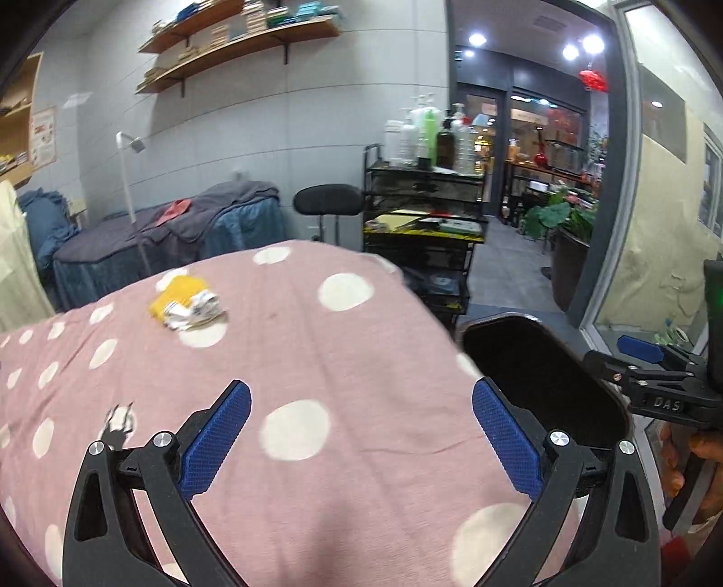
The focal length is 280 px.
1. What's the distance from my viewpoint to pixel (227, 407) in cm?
8.9 cm
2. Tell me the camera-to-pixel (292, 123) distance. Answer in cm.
108.0 cm
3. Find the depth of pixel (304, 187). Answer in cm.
124.9 cm
